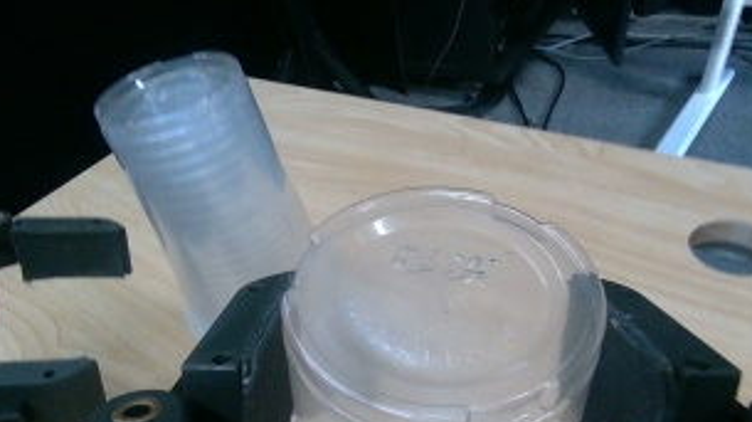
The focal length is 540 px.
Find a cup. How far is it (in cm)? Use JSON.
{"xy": [178, 112], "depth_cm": 16.6}
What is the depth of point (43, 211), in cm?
49.5
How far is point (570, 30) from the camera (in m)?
1.900
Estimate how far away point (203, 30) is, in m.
1.536
